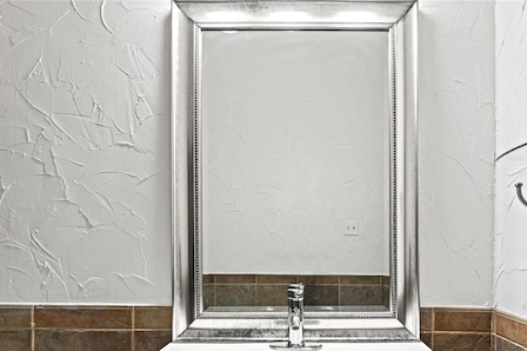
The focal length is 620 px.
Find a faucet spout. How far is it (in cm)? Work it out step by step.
Position in the image: (295, 323)
Edge pixels: (294, 349), (295, 284)
Span in pixels = sqrt((295 - 294)**2 + (349 - 284)**2) = 65 px
Real span ~ 15.5 cm
Depth = focal length * real span / span in pixels = 620 * 15.5 / 65 = 147.8 cm
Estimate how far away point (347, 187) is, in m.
1.611
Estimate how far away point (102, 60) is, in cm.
159.4
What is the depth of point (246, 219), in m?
1.608
